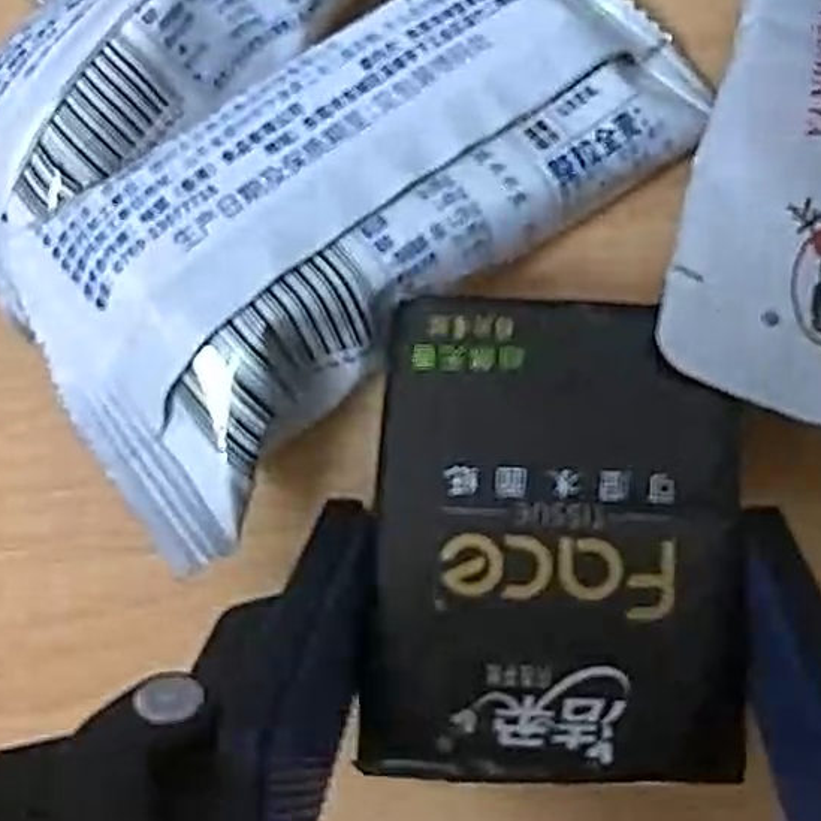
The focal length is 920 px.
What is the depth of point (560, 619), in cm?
10.3
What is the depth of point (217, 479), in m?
0.111
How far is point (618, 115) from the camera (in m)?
0.140
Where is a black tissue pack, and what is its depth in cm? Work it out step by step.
Location: (549, 549)
Edge pixels: (375, 538), (743, 545)
Apparent size = sqrt((743 - 375)**2 + (545 - 538)**2) = 368 px
True size ~ 4.5 cm
Depth = focal length * true size / apparent size = 920 * 4.5 / 368 = 11.2 cm
